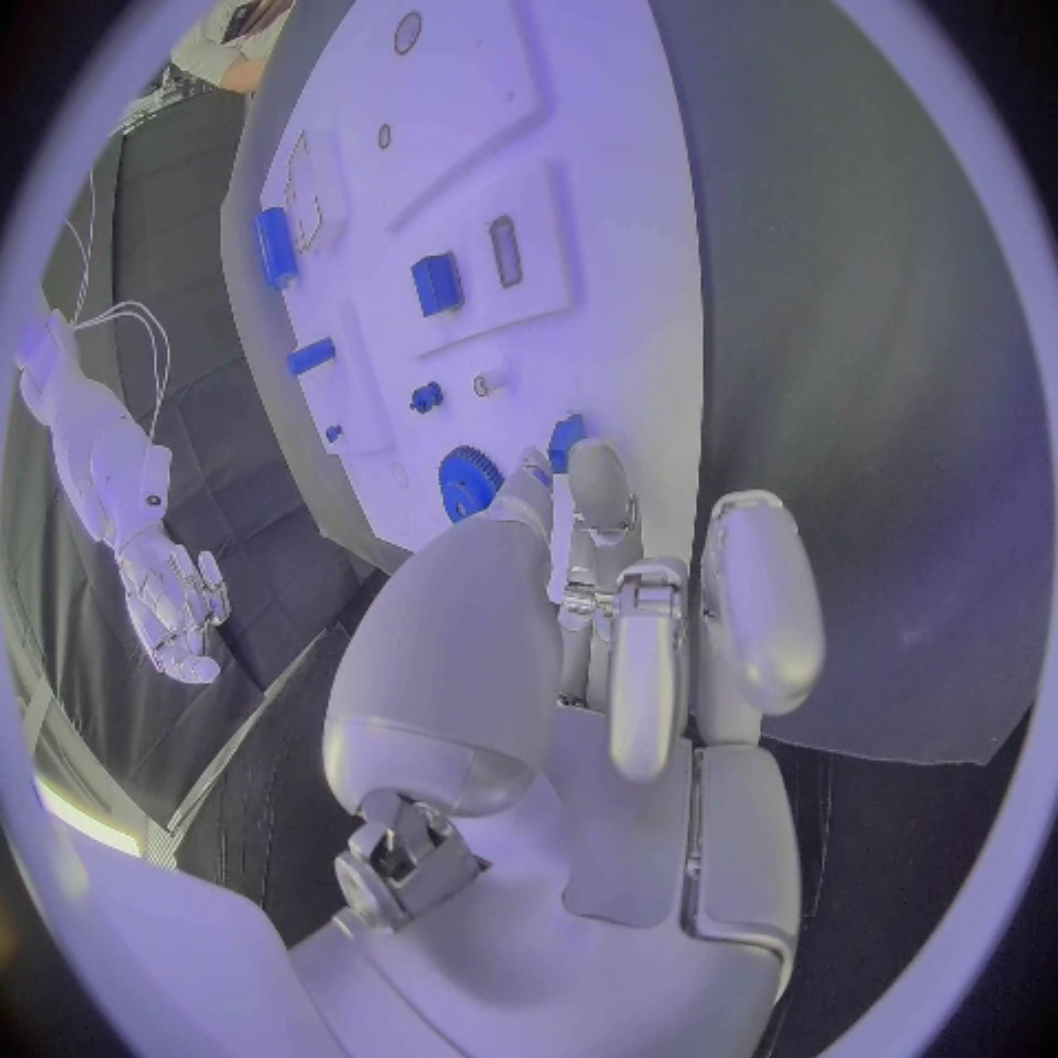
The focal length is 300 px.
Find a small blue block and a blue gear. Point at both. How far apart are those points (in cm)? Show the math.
Small blue block: pixel (439, 287), depth ≈ 11.8 cm
Blue gear: pixel (468, 474), depth ≈ 19.0 cm
Offset across the image ≈ 6.2 cm
Depth offset = 19.0 - 11.8 = 7.2 cm
Distance = √(offset across the image² + depth offset²) = √(6.2² + 7.2²) = 9.5 cm
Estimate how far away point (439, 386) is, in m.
0.180
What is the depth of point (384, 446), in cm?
23.9
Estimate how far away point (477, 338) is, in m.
0.147
